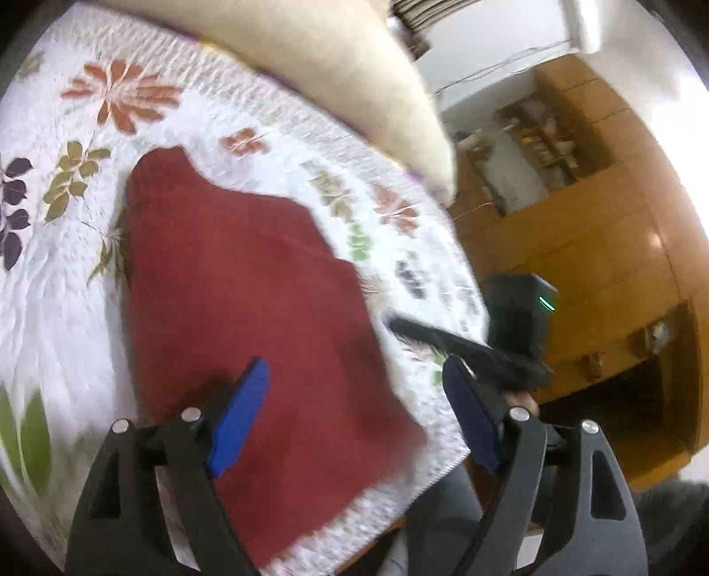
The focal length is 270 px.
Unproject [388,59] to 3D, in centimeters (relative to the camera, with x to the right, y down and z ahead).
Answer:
(8.1, -58.5, 49.6)

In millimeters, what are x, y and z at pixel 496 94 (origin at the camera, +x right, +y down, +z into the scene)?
(1384, -1960, 1898)

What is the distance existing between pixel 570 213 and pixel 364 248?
1812mm

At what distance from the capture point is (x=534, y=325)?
0.653 ft

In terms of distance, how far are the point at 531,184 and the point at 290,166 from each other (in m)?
2.54

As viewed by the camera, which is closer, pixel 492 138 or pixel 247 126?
pixel 247 126

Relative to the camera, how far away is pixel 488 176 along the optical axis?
2.37 meters

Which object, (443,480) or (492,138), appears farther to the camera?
(492,138)

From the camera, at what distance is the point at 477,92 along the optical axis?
73.95 inches

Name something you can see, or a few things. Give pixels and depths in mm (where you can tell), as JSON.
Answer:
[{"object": "cream pillow", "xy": [354, 80], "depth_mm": 495}, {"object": "floral bedspread", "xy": [57, 319]}, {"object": "dark red knitted garment", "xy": [231, 310]}]

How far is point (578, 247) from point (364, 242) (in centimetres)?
174.6

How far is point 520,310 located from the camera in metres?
0.22

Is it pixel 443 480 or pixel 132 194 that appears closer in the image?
pixel 132 194

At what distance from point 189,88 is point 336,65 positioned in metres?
0.33

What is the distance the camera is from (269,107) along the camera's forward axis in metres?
0.42

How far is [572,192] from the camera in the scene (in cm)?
139.3

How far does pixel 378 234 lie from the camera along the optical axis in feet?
1.78

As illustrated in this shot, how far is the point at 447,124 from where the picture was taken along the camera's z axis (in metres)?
2.19
